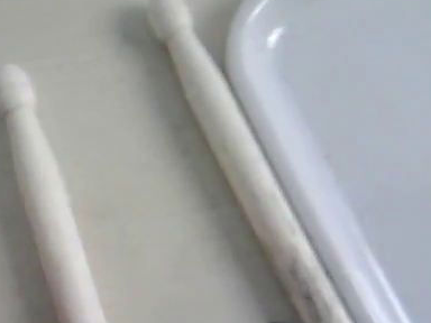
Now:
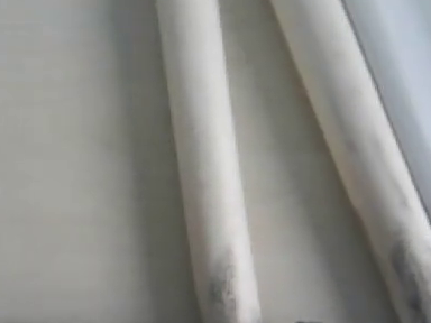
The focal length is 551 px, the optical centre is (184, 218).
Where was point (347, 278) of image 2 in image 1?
[263, 285]
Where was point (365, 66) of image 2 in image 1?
[258, 147]
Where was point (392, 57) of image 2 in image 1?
[275, 140]
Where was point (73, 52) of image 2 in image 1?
[68, 154]
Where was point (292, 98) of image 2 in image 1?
[213, 170]
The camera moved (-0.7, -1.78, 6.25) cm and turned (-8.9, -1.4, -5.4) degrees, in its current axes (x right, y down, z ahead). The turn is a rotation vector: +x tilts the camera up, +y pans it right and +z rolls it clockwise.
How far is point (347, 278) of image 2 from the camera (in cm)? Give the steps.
In image 1: (263, 285)
Lens distortion: small
Without the rotation = (263, 285) rotated by (8.9, 1.4, 5.4) degrees = (274, 207)
Parallax in x = 274 - 347 = -73 px
Pixels from centre = 274 - 184 = 90 px
Depth = (focal length * move right - pixels from centre * move ahead) / parallax = (551 * (-0.7) - 90 * 6.25) / (-73) = (-385.7 - 562.5) / (-73) = -948.2 / (-73) = 13.0 cm
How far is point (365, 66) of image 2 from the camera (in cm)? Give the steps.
In image 1: (258, 147)
Lens distortion: small
Without the rotation = (258, 147) rotated by (8.9, 1.4, 5.4) degrees = (285, 65)
Parallax in x = 285 - 365 = -80 px
Pixels from centre = 285 - 184 = 101 px
Depth = (focal length * move right - pixels from centre * move ahead) / parallax = (551 * (-0.7) - 101 * 6.25) / (-80) = (-385.7 - 631.25) / (-80) = -1016.95 / (-80) = 12.7 cm
